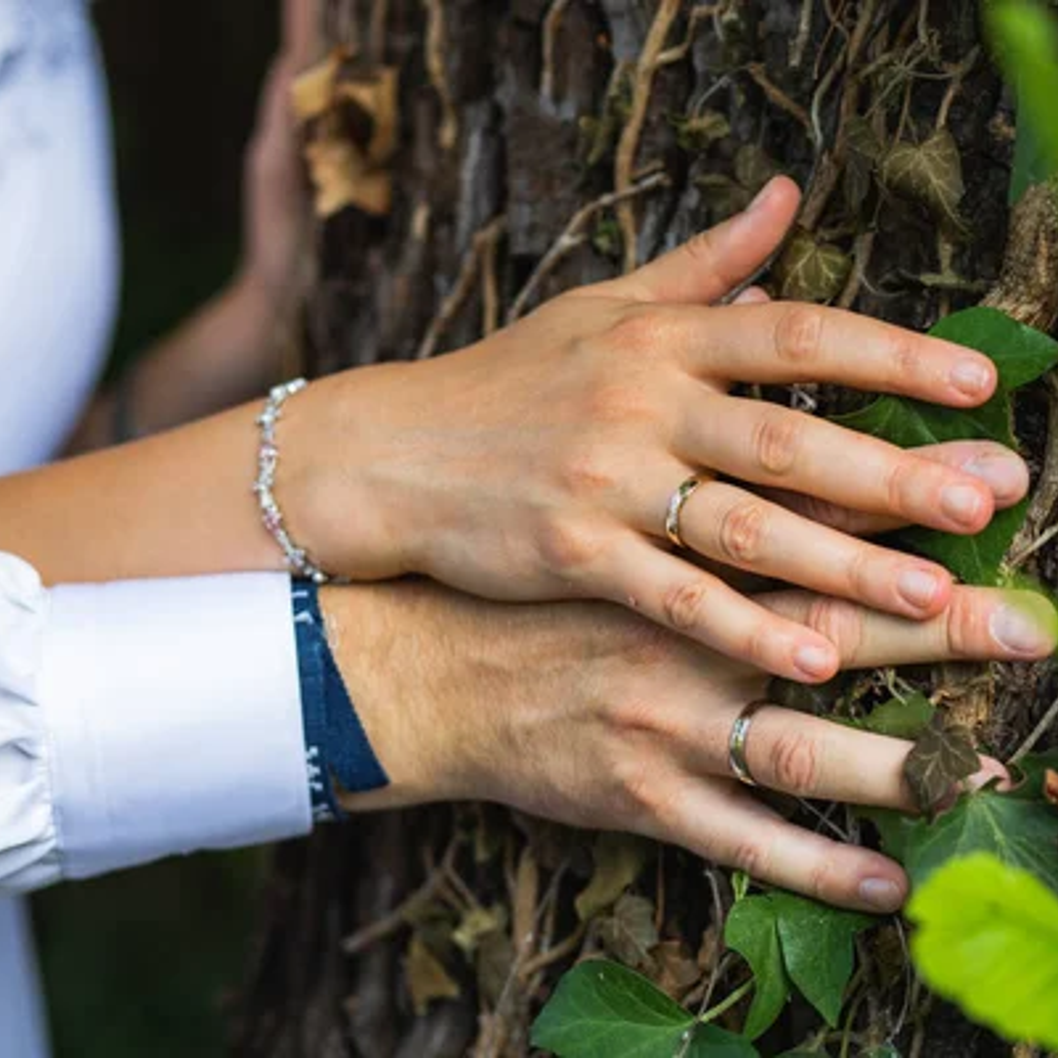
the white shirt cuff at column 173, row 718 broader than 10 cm No
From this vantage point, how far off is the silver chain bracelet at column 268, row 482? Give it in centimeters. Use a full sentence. From the viewpoint of this photo, the silver chain bracelet at column 268, row 482 is 63 cm away.
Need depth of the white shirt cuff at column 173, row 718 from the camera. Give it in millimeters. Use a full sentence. From where the picture was taken, the white shirt cuff at column 173, row 718 is about 613 mm away.
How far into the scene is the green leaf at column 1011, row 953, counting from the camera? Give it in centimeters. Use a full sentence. In this image, the depth of the green leaf at column 1011, row 953 is roughly 43 cm.
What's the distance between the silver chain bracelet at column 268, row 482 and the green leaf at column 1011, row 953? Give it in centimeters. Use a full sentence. The segment joining the silver chain bracelet at column 268, row 482 and the green leaf at column 1011, row 953 has a length of 29 cm.
